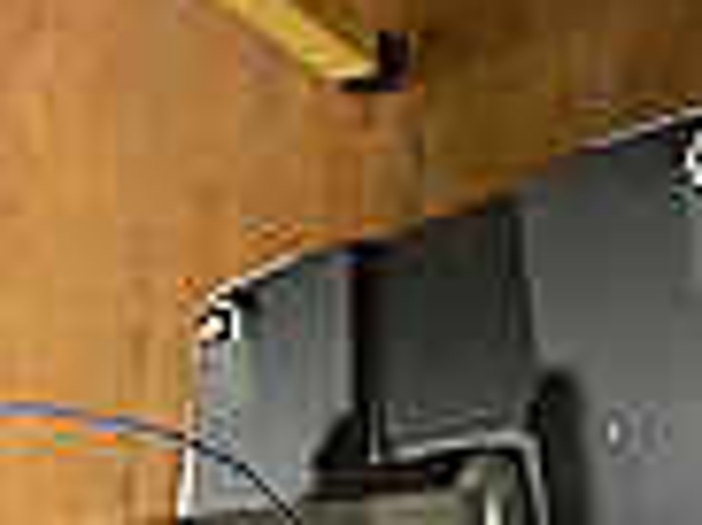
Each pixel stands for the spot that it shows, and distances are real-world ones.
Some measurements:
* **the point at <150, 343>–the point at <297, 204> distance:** 0.42 m
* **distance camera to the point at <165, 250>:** 1.39 m
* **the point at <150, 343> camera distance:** 1.36 m
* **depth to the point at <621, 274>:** 0.51 m
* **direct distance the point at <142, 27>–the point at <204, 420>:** 1.12 m
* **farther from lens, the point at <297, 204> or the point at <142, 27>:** the point at <142, 27>
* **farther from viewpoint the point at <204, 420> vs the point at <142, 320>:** the point at <142, 320>
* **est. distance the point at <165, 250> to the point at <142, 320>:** 0.14 m
